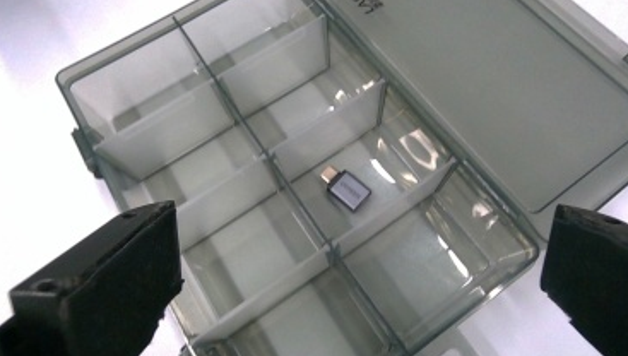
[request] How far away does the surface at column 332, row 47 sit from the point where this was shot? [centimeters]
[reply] Somewhere near 20.5 cm.
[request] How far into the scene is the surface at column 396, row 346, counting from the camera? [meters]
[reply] About 0.136 m from the camera.
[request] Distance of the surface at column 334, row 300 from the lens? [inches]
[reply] The camera is 6.8 in from the surface at column 334, row 300.
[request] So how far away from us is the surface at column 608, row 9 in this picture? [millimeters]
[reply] Looks like 225 mm.
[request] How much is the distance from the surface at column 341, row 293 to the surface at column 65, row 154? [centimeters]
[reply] Roughly 17.4 cm.
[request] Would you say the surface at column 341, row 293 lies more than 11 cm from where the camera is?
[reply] yes
